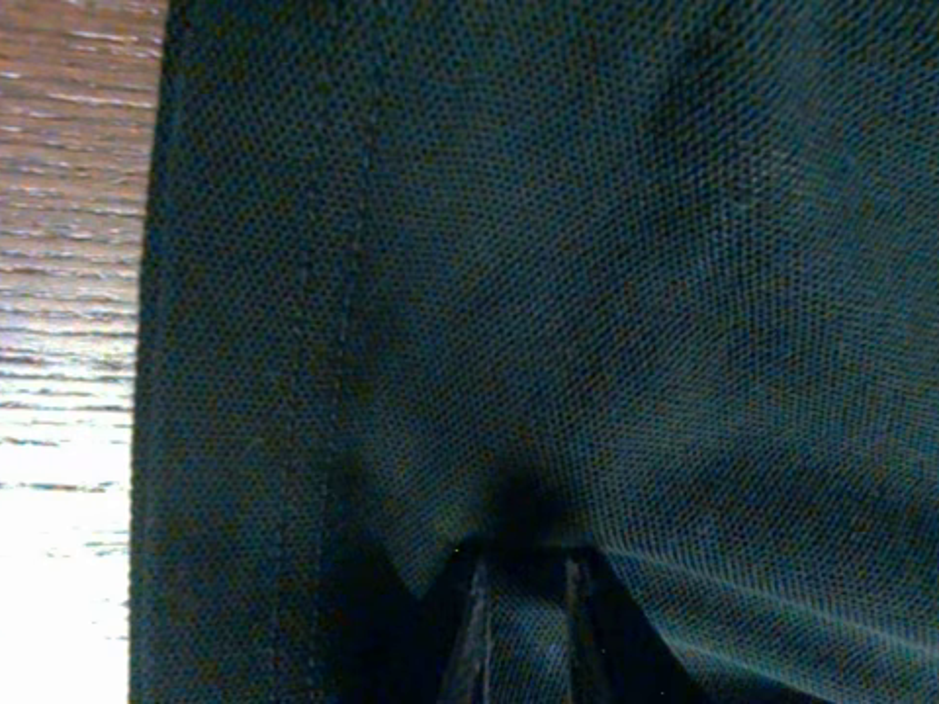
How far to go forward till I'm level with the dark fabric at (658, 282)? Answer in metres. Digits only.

0.007

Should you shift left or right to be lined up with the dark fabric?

right

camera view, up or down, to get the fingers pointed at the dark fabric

up

